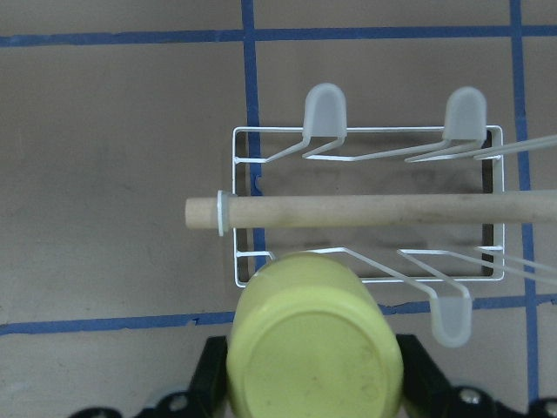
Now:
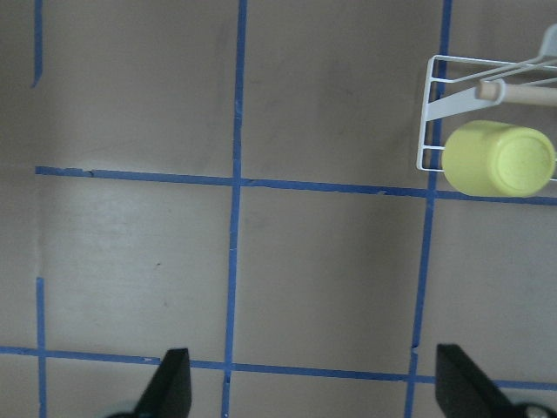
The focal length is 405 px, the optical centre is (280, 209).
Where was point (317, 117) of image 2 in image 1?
[84, 225]
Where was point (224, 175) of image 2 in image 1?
out of view
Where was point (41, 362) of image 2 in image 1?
out of view
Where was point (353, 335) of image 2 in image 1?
out of view
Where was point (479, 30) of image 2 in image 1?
[297, 88]
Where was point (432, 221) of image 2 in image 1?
hidden
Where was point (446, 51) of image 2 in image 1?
[257, 118]
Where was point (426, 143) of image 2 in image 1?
[242, 249]
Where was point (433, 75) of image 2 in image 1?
[239, 154]
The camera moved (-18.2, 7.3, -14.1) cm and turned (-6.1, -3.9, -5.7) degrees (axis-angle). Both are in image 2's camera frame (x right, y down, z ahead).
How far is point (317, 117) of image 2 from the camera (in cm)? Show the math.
Match in image 1: (84, 225)
Lens distortion: small
Corrected for the turn = (84, 225) rotated by (6.1, 3.9, 5.7) degrees = (118, 164)
Shift in x = 118 - 317 = -199 px
Pixels from centre = 118 - 280 = -162 px
Depth = (focal length × move right - pixels from centre × move ahead) / shift = (405 × (-18.2) - (-162) × (-14.1)) / (-199) = (-7371 - 2284.2) / (-199) = -9655.2 / (-199) = 48.5 cm
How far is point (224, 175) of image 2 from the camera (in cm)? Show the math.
Match in image 1: out of view, so can't triangulate
Depth ≈ 49.6 cm
